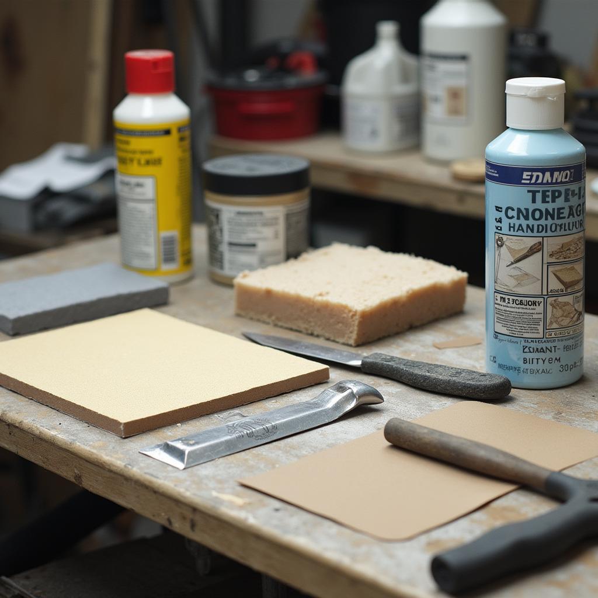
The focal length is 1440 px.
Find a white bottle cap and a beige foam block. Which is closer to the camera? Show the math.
White bottle cap: at (535, 103), depth ≈ 94.6 cm
Beige foam block: at (351, 293), depth ≈ 111.8 cm
Comparison: 94.6 < 111.8
Closer: white bottle cap
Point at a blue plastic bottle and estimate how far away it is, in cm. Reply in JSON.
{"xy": [536, 240], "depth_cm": 96.3}
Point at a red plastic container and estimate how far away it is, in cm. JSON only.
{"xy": [268, 108], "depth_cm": 192.4}
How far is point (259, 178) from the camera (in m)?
1.19
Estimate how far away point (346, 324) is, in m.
1.09
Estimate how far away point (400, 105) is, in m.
1.81
